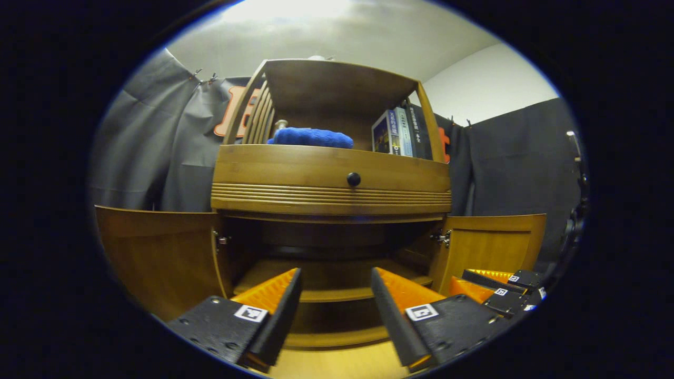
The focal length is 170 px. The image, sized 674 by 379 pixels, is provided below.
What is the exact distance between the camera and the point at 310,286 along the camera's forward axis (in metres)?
0.37

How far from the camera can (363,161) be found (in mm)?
308

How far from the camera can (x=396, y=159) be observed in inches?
12.73

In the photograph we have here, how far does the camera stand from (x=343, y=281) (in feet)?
1.33

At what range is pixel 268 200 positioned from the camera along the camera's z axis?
0.876ft

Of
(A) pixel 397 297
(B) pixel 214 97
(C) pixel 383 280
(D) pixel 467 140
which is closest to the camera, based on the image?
(A) pixel 397 297

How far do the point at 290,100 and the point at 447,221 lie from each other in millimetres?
780

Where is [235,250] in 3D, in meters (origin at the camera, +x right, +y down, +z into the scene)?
(-0.256, 0.166, 0.341)

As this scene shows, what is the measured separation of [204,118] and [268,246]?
73.7 cm

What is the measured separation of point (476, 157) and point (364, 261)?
0.93m

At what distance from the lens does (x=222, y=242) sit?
0.27m

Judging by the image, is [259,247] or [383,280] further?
[259,247]

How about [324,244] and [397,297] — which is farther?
[324,244]

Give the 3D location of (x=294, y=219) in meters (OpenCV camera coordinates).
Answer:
(-0.074, 0.053, 0.279)

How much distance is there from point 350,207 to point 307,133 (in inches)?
8.09

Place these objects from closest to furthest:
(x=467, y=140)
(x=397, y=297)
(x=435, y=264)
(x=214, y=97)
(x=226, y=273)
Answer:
1. (x=397, y=297)
2. (x=226, y=273)
3. (x=435, y=264)
4. (x=214, y=97)
5. (x=467, y=140)

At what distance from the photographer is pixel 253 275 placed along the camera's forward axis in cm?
37.3

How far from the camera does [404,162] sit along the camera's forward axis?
0.33m

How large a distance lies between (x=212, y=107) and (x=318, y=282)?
96.3 cm

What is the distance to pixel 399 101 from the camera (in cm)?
59.0

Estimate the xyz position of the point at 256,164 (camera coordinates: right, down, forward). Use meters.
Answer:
(-0.145, -0.056, 0.273)

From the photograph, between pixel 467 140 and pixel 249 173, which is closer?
pixel 249 173

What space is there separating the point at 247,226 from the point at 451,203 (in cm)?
55.7
